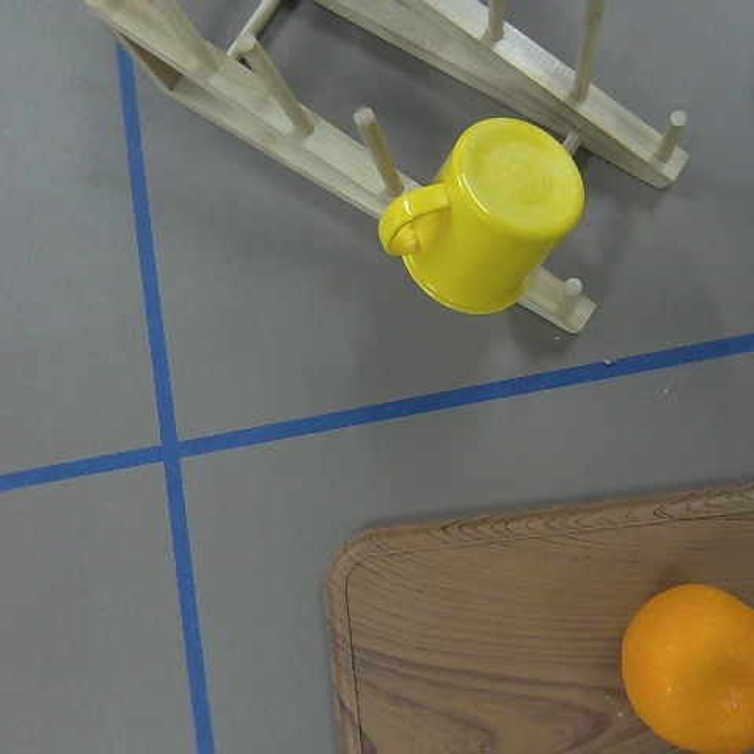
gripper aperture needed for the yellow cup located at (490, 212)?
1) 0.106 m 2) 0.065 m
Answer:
2
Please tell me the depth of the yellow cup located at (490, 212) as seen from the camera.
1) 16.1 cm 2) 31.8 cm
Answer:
2
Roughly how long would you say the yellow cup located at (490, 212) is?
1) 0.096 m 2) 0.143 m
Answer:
1
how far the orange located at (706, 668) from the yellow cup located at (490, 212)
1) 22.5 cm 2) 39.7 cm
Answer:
1
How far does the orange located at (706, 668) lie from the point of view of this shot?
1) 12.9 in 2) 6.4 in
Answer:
1
